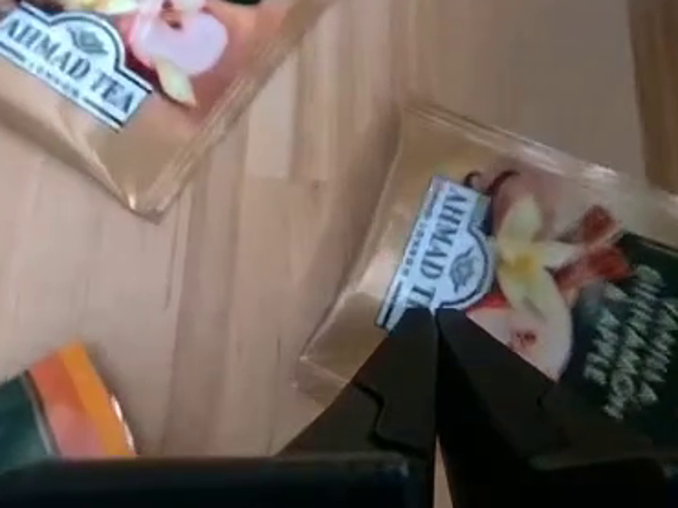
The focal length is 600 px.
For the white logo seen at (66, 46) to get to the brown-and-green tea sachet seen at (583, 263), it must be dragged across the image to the right.
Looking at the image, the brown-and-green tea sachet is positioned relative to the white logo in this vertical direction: down.
